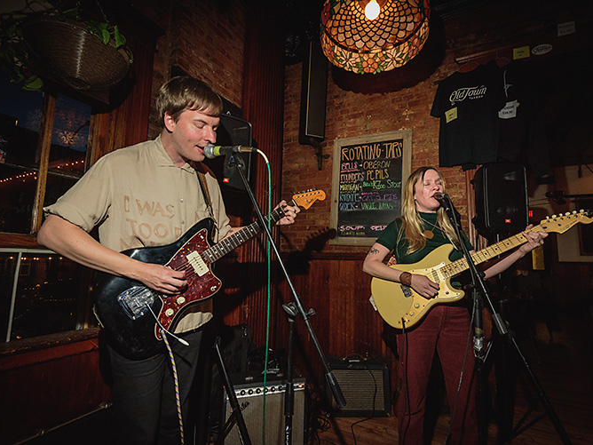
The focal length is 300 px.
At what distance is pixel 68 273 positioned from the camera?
2274 millimetres

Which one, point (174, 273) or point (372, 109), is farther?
point (372, 109)

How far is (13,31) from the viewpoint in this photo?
181 centimetres

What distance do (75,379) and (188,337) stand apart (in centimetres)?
112

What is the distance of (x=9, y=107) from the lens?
2.05 meters

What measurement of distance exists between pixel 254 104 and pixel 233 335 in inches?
102

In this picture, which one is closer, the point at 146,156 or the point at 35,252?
the point at 146,156

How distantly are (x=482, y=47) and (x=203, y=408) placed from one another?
14.1 ft

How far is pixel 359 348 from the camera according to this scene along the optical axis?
3337 millimetres

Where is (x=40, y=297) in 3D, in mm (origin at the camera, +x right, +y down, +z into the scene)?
(-1745, 511, 2143)

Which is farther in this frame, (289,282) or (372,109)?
(372,109)

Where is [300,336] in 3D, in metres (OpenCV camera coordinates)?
(0.06, 1.40, 3.69)

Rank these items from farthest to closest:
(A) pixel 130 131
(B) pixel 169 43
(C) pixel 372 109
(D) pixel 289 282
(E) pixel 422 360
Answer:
(C) pixel 372 109, (B) pixel 169 43, (A) pixel 130 131, (E) pixel 422 360, (D) pixel 289 282

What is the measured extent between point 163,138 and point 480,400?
2.23 metres

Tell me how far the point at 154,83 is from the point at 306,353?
3.23 meters

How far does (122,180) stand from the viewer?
1.53 meters

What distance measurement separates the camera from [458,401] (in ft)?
6.20

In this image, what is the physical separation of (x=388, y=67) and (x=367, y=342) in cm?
285

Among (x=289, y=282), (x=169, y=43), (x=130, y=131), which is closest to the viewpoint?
(x=289, y=282)

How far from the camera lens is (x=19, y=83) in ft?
6.68

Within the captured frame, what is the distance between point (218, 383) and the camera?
7.77ft

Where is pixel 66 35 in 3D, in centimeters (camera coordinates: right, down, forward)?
(-128, -104, 174)

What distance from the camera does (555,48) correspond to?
2874 mm
